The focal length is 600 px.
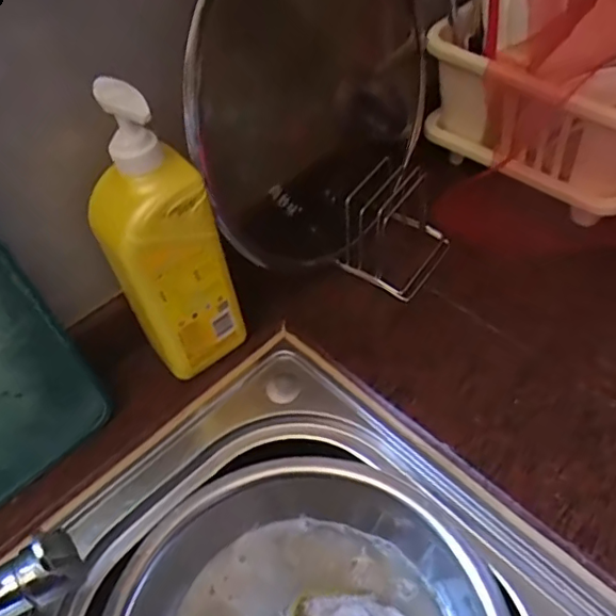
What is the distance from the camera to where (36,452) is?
0.528 metres

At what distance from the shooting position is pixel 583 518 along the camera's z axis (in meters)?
0.478

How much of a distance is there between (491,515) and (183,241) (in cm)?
33.8

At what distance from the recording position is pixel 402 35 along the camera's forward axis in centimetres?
65.2

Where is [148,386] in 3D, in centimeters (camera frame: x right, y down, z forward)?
(-15.7, 7.7, 59.0)

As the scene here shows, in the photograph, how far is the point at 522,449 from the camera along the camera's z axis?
517 mm

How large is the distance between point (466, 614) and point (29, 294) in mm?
441

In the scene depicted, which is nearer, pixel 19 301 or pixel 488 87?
pixel 19 301

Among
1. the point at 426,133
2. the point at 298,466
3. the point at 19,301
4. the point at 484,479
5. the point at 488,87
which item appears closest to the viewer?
the point at 19,301

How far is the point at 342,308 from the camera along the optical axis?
2.062ft

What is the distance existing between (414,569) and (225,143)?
0.537 m

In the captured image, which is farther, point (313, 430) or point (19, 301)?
point (313, 430)

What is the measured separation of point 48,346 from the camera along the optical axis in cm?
48.9

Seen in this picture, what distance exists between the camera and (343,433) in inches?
22.35

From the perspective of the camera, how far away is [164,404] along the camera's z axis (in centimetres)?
59.0

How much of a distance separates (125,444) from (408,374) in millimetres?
279

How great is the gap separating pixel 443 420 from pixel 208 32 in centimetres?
46.4

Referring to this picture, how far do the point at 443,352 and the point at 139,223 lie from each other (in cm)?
31.1

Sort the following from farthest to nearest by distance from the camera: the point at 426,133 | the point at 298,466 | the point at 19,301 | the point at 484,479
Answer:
1. the point at 426,133
2. the point at 298,466
3. the point at 484,479
4. the point at 19,301

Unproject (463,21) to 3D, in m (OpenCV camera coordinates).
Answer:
(0.177, -0.327, 0.685)

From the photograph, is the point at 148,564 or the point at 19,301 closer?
the point at 19,301

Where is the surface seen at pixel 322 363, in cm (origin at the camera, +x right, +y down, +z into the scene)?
(1.4, 5.6, 59.9)

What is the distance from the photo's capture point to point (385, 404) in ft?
1.846
